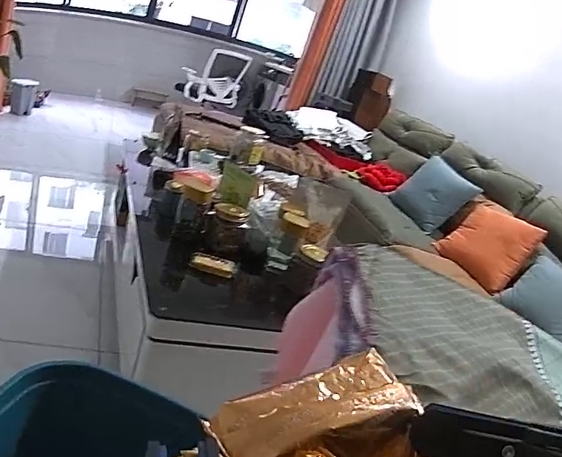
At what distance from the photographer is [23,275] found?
135.8cm

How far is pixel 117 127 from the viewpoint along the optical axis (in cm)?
345.1

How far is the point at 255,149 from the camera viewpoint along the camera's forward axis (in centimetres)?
184.4

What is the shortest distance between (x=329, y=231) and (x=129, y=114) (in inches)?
131.79

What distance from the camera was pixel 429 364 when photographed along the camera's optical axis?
0.303 metres

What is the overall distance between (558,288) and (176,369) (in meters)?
1.494

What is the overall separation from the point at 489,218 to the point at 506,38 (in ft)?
4.742

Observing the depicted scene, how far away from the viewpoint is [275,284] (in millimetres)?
1049

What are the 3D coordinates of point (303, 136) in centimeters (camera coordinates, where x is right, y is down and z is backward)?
(16.1, -59.4, -291.0)

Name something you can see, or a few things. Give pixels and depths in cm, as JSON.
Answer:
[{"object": "teal bin", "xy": [6, 439], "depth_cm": 21.4}]

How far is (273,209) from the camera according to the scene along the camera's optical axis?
45.70 inches

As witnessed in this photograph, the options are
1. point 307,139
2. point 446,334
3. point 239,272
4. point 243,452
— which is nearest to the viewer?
point 243,452

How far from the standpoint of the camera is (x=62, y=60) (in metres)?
3.908

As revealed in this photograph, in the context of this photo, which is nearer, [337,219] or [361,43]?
[337,219]

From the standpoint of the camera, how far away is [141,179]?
1.423 meters

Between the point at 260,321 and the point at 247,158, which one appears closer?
the point at 260,321

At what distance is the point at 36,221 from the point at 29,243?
0.210 metres

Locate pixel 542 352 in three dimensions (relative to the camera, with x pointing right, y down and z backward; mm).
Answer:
(301, 115, -441)
